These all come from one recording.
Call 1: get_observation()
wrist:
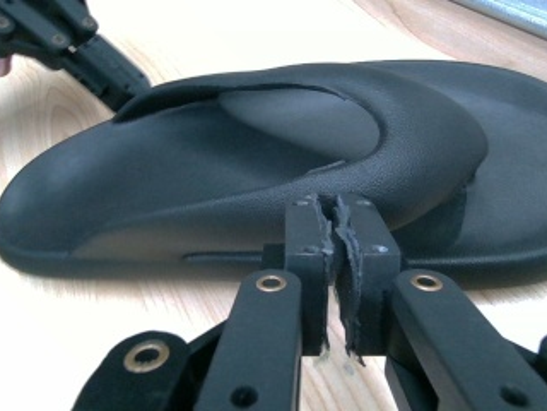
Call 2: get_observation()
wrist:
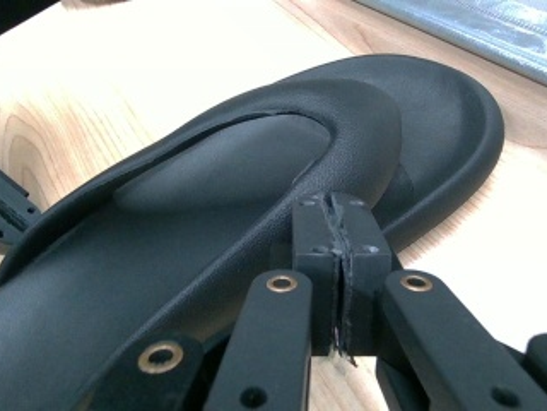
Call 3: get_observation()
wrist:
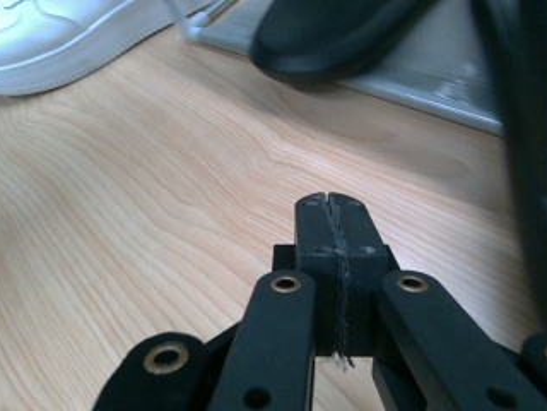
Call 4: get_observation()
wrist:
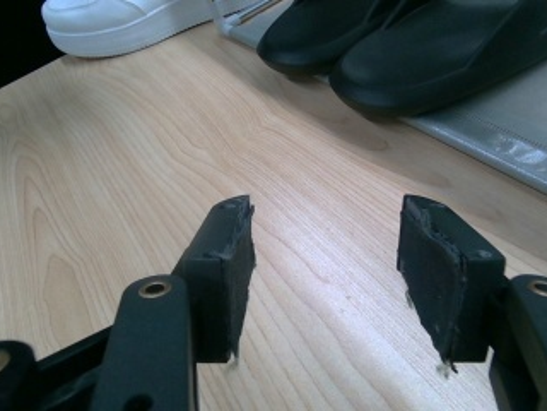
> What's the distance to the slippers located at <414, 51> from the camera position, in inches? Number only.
9.5
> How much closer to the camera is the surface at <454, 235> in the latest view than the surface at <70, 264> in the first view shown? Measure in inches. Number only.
4.2
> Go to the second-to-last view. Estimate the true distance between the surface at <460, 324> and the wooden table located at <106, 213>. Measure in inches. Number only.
8.7
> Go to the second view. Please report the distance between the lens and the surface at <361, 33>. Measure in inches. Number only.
9.1
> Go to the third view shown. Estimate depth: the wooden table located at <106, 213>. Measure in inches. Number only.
9.2
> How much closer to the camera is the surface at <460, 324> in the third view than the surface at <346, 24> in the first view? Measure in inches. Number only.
6.9
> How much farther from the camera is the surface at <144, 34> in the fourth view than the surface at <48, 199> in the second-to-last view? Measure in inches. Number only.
6.6
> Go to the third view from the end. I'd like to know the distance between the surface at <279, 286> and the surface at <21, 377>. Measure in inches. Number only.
4.9
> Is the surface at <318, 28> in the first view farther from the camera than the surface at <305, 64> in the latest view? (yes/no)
No
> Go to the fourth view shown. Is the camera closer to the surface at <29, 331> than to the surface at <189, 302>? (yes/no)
No
